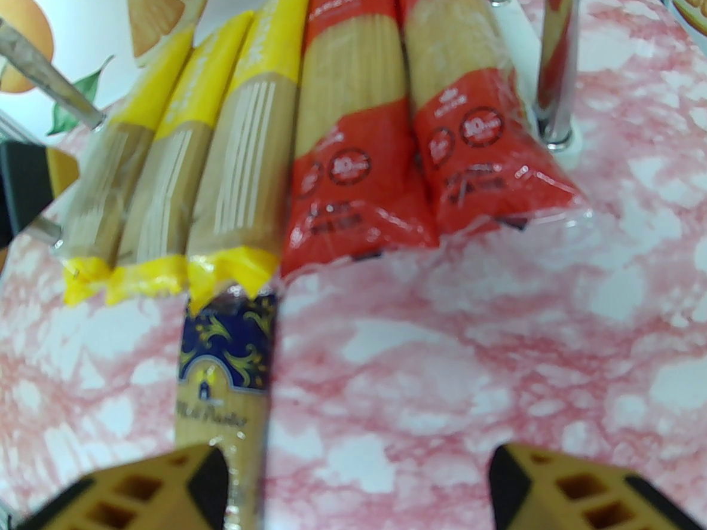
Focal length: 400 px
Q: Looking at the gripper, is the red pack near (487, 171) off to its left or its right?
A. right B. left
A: A
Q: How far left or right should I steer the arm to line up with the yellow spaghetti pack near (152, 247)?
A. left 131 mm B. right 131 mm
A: A
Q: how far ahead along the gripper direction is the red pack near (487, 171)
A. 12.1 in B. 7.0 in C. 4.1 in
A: C
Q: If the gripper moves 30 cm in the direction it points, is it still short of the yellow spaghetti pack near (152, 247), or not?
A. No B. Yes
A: A
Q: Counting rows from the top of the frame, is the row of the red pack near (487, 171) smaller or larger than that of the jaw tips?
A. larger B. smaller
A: B
